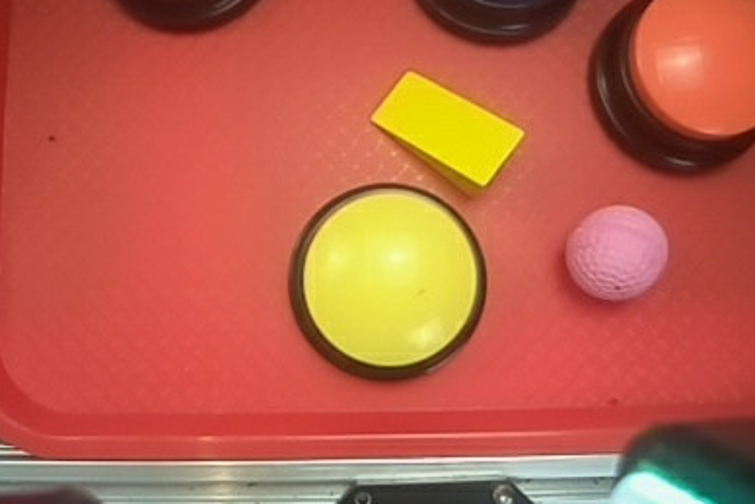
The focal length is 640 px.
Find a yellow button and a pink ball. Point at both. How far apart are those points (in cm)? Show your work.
Yellow button: pixel (386, 281), depth ≈ 25.6 cm
Pink ball: pixel (617, 253), depth ≈ 25.4 cm
Difference in the image plane ≈ 9.3 cm
Depth difference = 25.6 - 25.4 = 0.2 cm
Total distance = √(difference in the image plane² + depth difference²) = √(9.3² + 0.2²) = 9.3 cm
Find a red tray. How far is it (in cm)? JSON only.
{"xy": [2, 174], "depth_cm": 29.6}
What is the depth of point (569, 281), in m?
0.293
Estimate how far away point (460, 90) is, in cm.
29.7
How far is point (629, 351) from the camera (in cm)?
29.1
